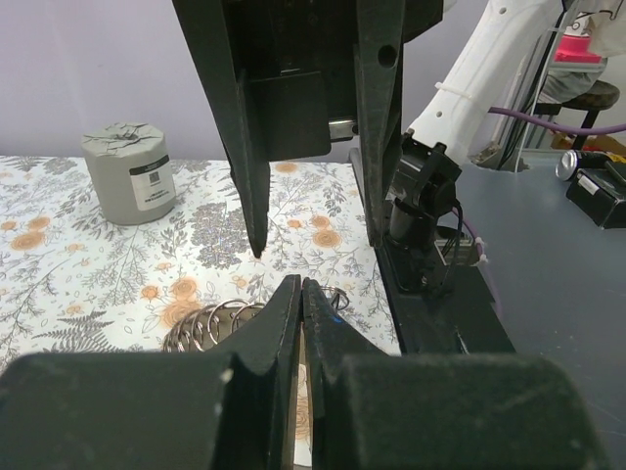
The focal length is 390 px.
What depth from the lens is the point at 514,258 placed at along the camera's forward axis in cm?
53.0

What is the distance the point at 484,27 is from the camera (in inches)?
16.04

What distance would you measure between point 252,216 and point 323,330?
0.087 metres

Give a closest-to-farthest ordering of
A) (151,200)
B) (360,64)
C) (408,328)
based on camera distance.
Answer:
(360,64) < (408,328) < (151,200)

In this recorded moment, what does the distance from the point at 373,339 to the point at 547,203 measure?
0.447 metres

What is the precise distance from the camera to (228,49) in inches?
6.07

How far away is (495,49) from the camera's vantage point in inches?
15.85

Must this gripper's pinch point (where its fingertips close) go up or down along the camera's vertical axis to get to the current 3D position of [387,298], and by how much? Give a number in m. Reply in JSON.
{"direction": "down", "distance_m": 0.054}

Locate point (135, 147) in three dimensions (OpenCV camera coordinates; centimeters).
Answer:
(-22.3, -11.9, 50.0)

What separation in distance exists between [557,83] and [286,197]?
4.492ft

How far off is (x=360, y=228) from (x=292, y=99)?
391 millimetres

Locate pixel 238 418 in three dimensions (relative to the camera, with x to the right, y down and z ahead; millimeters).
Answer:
(-6, 17, 35)

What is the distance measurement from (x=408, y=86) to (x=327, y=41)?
58.7cm

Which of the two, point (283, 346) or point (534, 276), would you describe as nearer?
point (283, 346)

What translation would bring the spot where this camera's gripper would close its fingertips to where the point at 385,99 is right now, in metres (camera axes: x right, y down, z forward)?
(0.034, -0.075, 0.007)

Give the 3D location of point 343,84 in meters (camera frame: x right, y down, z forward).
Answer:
(0.019, -0.076, 0.189)

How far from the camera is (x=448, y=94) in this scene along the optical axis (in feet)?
1.411

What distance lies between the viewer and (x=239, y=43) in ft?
0.543

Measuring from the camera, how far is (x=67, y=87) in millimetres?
662

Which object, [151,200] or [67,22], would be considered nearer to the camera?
[151,200]

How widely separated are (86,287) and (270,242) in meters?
0.232

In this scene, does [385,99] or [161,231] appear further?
[161,231]

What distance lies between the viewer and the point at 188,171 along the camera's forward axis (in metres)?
0.676

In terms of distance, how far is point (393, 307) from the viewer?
44.9 cm

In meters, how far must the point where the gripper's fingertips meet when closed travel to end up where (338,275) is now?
0.341

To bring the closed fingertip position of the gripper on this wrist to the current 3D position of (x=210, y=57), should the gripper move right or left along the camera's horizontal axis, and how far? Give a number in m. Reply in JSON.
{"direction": "left", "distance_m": 0.037}

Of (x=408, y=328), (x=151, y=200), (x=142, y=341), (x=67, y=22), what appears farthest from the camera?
(x=67, y=22)
